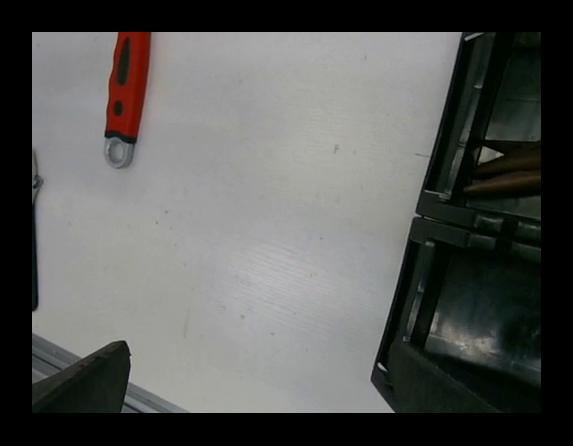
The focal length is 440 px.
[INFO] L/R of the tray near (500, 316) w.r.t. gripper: right
